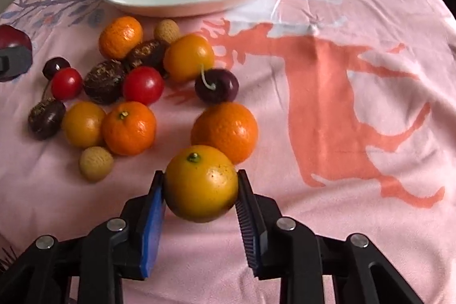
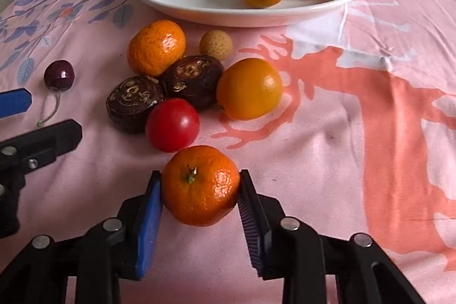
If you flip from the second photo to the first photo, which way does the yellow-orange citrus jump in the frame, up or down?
down
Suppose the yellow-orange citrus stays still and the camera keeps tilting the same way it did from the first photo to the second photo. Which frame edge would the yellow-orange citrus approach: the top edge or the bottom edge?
the top edge
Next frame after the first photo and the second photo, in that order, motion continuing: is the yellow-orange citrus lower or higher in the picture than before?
higher
